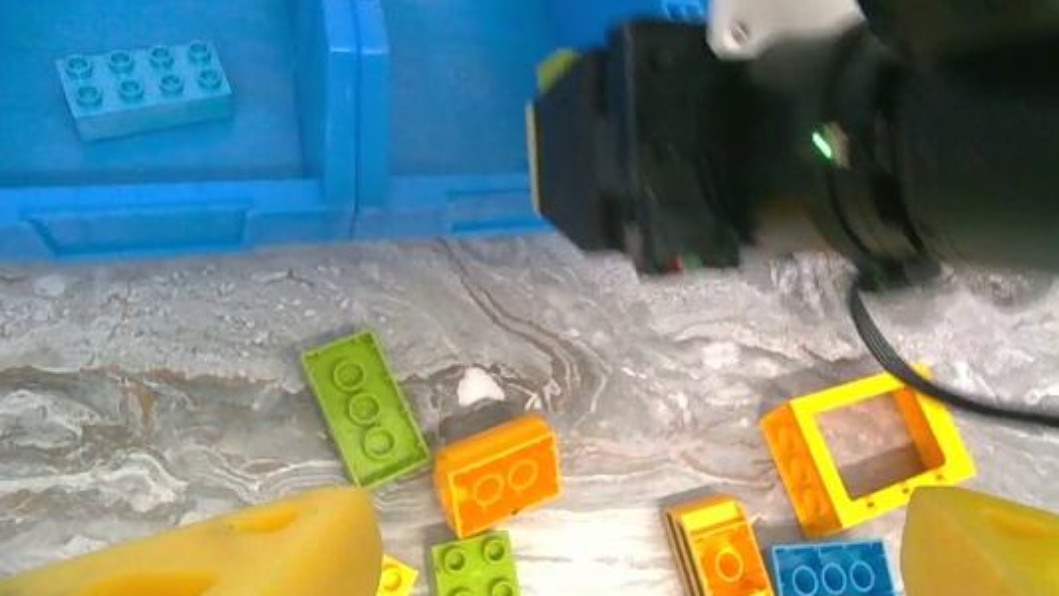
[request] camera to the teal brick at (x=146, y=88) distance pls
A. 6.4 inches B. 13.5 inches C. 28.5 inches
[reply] B. 13.5 inches
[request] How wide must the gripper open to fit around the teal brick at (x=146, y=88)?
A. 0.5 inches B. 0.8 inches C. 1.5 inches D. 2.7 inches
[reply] C. 1.5 inches
